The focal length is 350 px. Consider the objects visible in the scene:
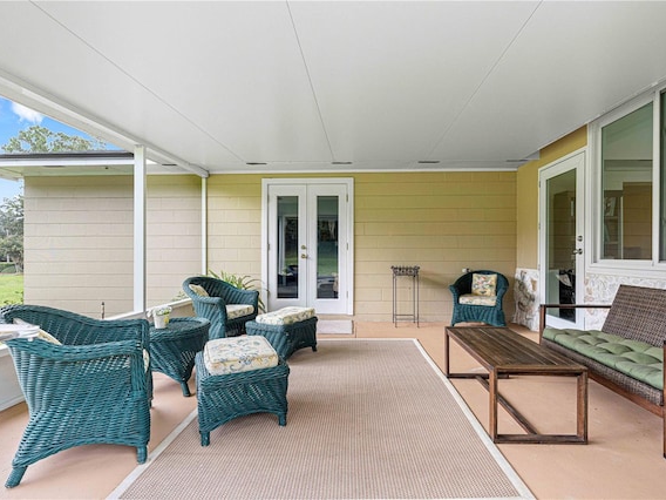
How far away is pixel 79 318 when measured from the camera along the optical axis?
2.24 meters

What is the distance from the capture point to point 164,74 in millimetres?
2603

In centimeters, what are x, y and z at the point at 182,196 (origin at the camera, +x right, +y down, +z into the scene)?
(-241, -86, 571)

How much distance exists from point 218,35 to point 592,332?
3459 millimetres

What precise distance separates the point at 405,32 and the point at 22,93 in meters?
2.91

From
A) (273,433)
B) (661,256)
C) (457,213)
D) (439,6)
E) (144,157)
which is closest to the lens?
(439,6)

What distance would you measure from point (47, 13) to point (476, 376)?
376 centimetres

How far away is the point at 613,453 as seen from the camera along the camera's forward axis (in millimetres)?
1831

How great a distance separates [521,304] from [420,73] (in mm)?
3981

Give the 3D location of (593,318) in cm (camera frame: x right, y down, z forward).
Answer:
(271, 71, 348)

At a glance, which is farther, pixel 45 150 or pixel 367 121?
pixel 45 150

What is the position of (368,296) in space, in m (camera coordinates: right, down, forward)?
(0.59, 0.75, 5.58)

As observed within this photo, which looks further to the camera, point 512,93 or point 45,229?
point 45,229

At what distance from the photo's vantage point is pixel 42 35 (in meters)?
2.14

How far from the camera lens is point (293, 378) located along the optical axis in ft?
9.99

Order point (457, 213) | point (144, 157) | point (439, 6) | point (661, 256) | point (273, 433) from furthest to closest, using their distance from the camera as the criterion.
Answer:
point (457, 213) → point (144, 157) → point (661, 256) → point (273, 433) → point (439, 6)

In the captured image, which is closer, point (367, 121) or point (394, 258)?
point (367, 121)

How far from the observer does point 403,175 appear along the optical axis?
218 inches

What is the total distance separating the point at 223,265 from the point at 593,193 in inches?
202

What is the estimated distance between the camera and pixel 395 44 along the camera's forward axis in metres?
2.14

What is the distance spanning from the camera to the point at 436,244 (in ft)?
18.0

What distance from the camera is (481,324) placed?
4881mm

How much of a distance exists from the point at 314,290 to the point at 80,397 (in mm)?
3992
